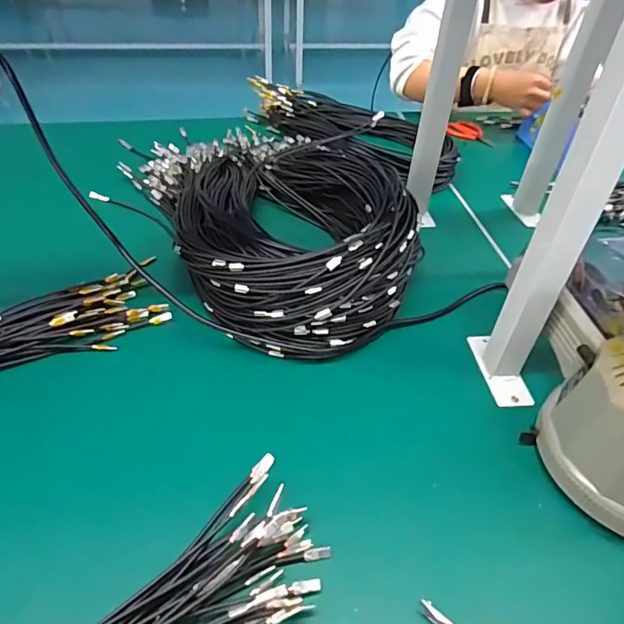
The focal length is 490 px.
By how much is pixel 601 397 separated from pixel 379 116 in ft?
2.22

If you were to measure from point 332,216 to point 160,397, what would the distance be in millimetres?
371

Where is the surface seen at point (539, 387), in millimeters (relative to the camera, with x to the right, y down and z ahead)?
(241, 81, 518)

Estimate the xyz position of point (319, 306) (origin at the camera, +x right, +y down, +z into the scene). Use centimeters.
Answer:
(0.8, -0.6, 51.1)

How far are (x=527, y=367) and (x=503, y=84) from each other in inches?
27.38

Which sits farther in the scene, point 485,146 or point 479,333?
point 485,146

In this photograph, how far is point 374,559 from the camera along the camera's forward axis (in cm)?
38.4

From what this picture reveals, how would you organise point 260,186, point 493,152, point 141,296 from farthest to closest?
1. point 493,152
2. point 260,186
3. point 141,296

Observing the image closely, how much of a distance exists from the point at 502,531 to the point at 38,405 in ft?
1.48

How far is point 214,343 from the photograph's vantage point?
580 millimetres

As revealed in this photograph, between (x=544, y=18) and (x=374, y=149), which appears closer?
(x=374, y=149)

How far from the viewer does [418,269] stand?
71.0 centimetres

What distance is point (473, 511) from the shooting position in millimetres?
420

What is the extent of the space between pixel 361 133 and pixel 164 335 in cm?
52.9

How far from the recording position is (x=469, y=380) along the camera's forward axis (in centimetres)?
52.3

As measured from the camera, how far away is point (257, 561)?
1.203 ft

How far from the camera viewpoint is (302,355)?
541mm

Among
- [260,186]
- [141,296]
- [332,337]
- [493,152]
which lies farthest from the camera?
[493,152]

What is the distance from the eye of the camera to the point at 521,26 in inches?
43.96

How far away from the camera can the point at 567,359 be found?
1.558ft

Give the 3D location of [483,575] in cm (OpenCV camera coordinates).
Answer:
(13.3, 20.6, 37.9)

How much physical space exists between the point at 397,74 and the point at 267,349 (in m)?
0.83

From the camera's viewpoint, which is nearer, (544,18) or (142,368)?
(142,368)
